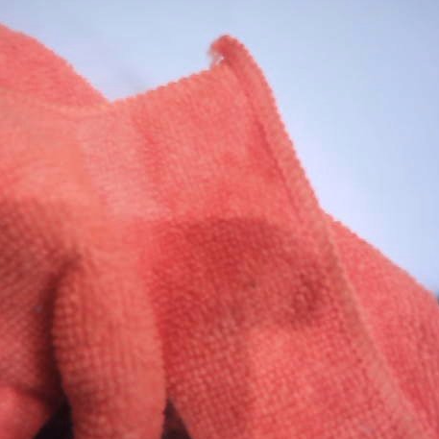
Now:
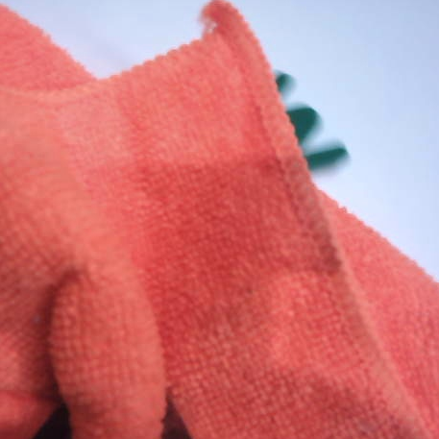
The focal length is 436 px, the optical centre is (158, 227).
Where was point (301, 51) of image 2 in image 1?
out of view
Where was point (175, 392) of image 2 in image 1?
moved
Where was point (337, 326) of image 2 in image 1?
moved
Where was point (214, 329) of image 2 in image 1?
moved
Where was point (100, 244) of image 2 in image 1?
moved
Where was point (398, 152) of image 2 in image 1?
out of view
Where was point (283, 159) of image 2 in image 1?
moved
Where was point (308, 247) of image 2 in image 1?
moved
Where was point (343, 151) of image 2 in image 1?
out of view
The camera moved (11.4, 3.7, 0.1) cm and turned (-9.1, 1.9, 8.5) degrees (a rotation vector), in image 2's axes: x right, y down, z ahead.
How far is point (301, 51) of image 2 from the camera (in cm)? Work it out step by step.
Match in image 1: out of view, so can't triangulate
Depth by eye ≈ 13.1 cm
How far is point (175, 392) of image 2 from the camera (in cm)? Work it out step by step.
Match in image 1: it moved, so can't triangulate
Depth by eye ≈ 9.2 cm
